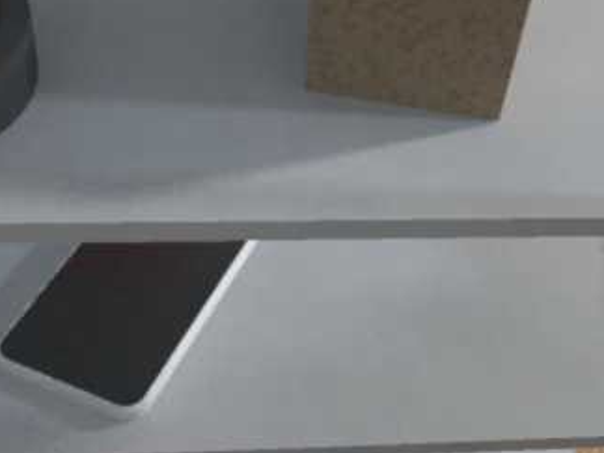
In this image, the depth of point x=19, y=327 is roughly 445 millimetres.
The real-world distance between point x=496, y=127 and point x=493, y=330 is approximately 135 millimetres.
Of point x=472, y=416 and point x=496, y=127, the camera is farther from point x=472, y=416.
From where the picture was taken, point x=34, y=144 is about 341 millimetres away.
The real-world distance between point x=34, y=144 and point x=19, y=327 is approximately 128 millimetres.
From point x=472, y=416 to point x=215, y=282 it is 125 millimetres.
The estimated depth of point x=215, y=282 from the camera is 468 millimetres.
